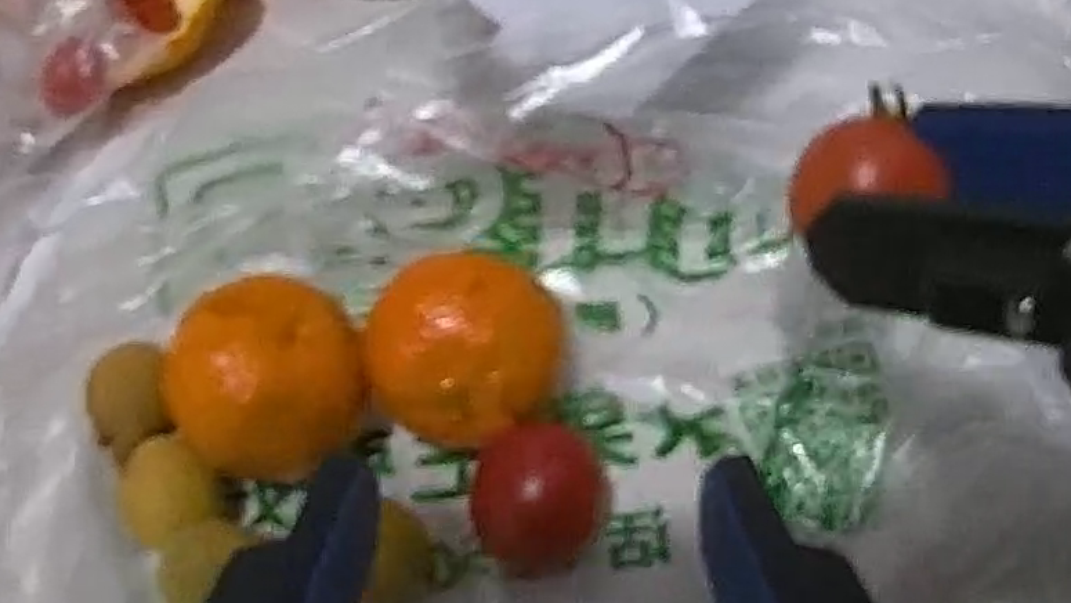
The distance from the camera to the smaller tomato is 0.147 m.
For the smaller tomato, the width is 0.026 m.
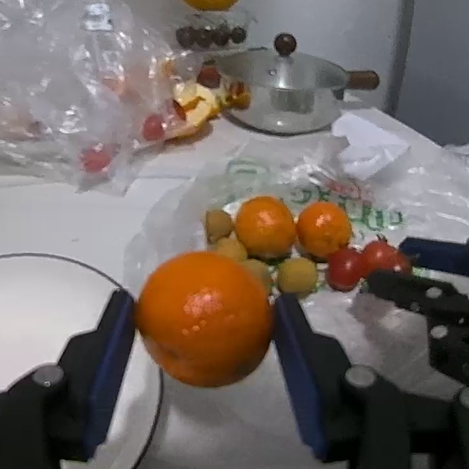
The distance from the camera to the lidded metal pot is 0.413 m.
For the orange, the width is 0.043 m.
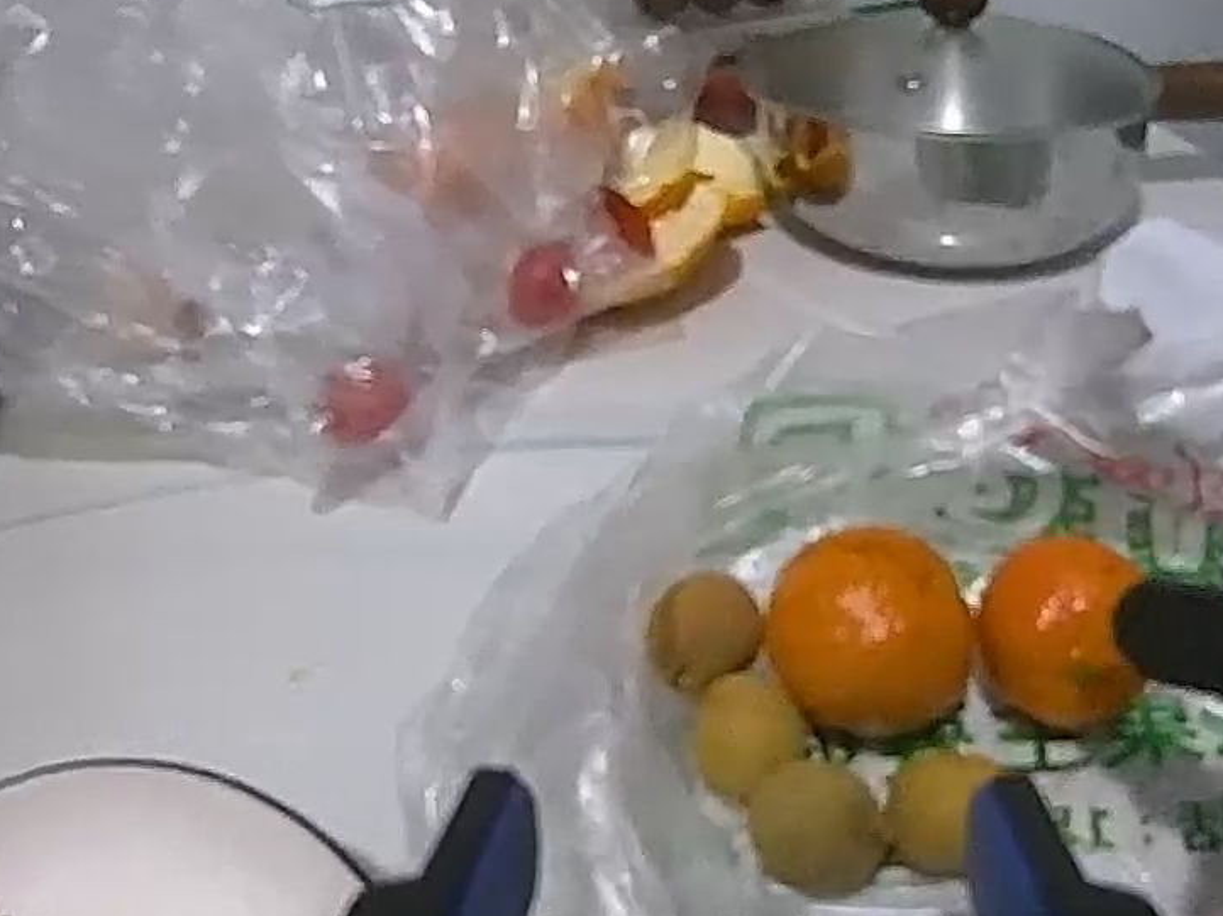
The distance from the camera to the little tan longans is 0.186 m.
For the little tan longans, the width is 0.025 m.
